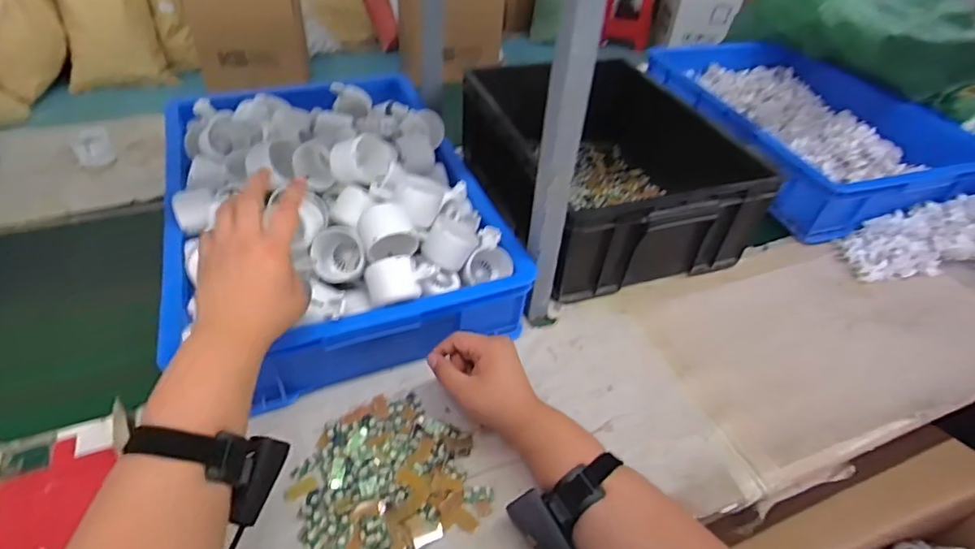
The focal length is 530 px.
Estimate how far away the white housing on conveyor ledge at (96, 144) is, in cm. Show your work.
Edge pixels: (85, 128), (101, 167)
Physical span ≈ 7.6 cm
Apparent span = √((101 - 85)² + (167 - 128)²) = 42 px
Distance from the camera = focal length · physical span / apparent span = 530 · 7.6 / 42 = 95.9 cm
